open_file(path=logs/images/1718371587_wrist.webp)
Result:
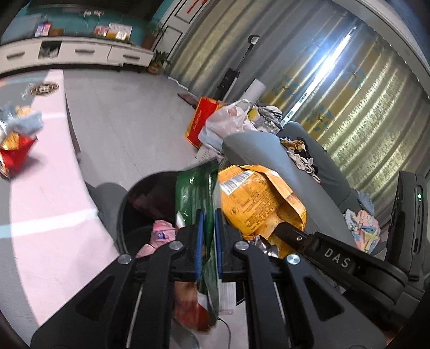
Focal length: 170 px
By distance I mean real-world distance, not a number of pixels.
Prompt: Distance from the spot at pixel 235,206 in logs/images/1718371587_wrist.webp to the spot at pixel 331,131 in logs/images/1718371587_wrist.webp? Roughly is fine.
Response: Around 175 centimeters.

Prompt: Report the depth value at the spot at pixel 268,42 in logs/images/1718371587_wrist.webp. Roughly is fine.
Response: Around 138 centimeters.

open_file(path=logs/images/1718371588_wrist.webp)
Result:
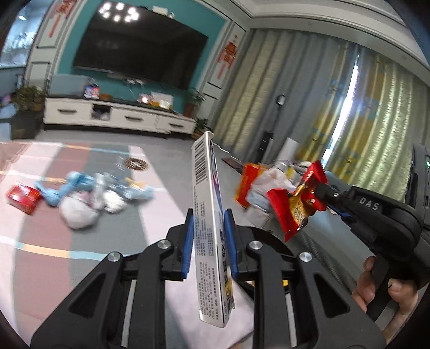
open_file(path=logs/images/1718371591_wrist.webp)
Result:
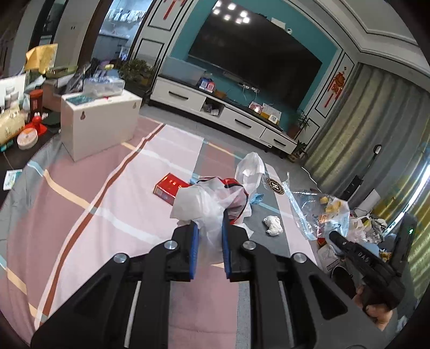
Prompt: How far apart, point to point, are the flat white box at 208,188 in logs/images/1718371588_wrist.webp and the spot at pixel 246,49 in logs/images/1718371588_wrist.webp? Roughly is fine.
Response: Around 312 centimeters.

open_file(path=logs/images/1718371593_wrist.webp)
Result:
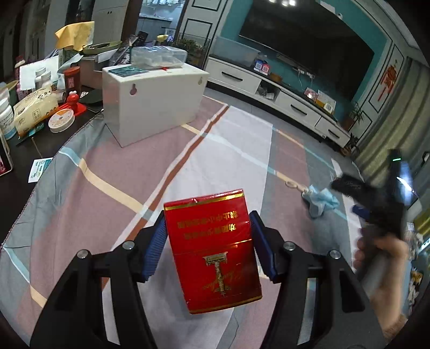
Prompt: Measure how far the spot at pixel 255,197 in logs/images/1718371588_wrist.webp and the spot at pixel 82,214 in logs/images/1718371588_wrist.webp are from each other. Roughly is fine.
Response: Around 110 centimeters.

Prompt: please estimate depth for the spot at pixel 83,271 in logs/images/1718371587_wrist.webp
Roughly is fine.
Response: Around 10 centimeters.

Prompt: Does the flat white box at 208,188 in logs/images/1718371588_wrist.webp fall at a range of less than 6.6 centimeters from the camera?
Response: No.

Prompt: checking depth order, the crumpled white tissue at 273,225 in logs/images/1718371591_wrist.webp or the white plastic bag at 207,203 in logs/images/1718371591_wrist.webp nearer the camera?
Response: The white plastic bag.

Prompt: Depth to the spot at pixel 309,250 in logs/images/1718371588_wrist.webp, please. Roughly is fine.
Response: Around 60 centimeters.

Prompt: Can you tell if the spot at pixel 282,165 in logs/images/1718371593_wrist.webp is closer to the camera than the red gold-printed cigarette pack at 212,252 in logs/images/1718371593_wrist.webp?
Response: No.

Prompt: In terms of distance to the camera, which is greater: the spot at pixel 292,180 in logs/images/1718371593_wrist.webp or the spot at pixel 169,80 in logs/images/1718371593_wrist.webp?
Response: The spot at pixel 292,180 in logs/images/1718371593_wrist.webp.

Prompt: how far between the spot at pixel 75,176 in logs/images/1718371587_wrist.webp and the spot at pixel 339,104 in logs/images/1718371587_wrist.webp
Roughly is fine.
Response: Around 196 centimeters.

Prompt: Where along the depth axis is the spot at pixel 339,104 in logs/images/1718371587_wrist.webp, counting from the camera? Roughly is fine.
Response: Around 119 centimeters.

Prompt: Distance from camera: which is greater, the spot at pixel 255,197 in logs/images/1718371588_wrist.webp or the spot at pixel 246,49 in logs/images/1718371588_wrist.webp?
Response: The spot at pixel 246,49 in logs/images/1718371588_wrist.webp.

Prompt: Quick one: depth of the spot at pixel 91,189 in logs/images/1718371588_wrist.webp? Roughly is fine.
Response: Around 28 centimeters.

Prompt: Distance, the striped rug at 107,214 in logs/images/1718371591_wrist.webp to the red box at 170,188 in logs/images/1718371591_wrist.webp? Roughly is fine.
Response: Around 13 centimeters.

